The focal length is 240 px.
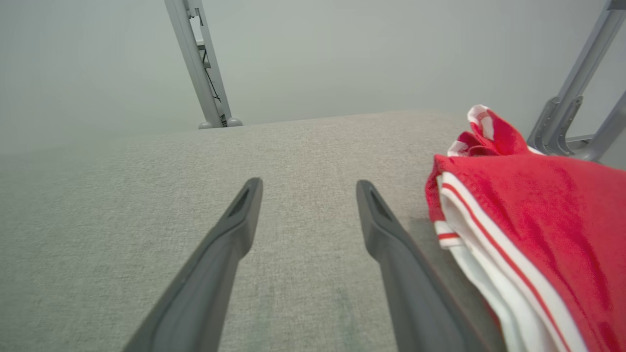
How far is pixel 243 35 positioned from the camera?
54.7 cm

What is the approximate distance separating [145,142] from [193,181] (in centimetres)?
14.9

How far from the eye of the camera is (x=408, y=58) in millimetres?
605

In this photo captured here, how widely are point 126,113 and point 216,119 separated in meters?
0.225

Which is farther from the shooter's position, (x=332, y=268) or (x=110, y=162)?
(x=110, y=162)

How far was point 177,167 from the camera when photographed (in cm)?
27.2

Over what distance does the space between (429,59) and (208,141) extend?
0.581m

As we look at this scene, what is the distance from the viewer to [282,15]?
20.91 inches

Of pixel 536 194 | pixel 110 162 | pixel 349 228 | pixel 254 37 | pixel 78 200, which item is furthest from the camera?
pixel 254 37

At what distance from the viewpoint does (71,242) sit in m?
0.194

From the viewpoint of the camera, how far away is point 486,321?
13.8 cm

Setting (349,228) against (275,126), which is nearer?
(349,228)

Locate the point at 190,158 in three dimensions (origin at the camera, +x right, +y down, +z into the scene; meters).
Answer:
(-0.146, -0.018, 0.289)

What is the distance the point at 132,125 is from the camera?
0.634 metres

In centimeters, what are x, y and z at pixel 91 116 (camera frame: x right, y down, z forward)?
(-57.5, -14.8, 60.4)

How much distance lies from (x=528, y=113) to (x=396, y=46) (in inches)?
19.53

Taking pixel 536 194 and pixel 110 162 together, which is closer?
pixel 536 194

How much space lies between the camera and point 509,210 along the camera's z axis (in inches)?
5.10

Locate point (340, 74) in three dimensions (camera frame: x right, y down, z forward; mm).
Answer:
(72, -256, 618)

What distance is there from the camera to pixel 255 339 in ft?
0.444

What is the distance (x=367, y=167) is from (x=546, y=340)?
18.1cm

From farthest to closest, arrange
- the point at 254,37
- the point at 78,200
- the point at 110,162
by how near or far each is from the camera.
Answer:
the point at 254,37
the point at 110,162
the point at 78,200

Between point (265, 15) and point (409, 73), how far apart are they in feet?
1.255
